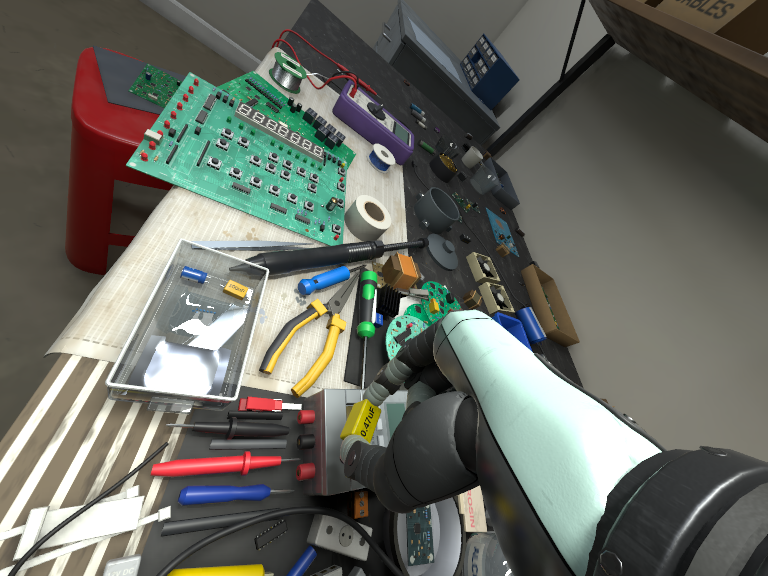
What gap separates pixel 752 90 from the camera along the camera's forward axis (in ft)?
1.534

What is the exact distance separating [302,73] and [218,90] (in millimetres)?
180

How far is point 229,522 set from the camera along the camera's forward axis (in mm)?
192

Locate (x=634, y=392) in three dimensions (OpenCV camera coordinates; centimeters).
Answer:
(50.6, 21.1, 58.6)

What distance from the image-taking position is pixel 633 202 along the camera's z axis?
71.3cm

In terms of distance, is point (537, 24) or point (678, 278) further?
point (537, 24)

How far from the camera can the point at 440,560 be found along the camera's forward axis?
26.0cm

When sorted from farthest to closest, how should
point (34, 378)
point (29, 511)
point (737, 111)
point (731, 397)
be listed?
point (34, 378) → point (737, 111) → point (731, 397) → point (29, 511)

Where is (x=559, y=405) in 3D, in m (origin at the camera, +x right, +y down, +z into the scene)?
(0.044, 0.029, 0.072)

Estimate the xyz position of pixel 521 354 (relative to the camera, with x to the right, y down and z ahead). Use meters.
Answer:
(0.047, 0.023, 0.099)

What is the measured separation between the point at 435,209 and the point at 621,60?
0.899 metres

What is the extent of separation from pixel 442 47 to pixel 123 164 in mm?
1363

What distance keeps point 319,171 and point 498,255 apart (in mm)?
487

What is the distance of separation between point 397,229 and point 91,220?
72.3 cm

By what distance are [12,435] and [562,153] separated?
47.91 inches

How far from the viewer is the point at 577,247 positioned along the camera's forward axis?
2.584 ft

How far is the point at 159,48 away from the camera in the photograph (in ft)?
4.416

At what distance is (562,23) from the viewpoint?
3.810ft

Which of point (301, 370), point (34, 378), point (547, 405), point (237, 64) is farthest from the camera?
point (237, 64)

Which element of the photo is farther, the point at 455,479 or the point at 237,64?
the point at 237,64

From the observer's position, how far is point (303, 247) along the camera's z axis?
35.1 centimetres

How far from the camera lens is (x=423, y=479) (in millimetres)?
94

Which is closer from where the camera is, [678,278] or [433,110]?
[678,278]
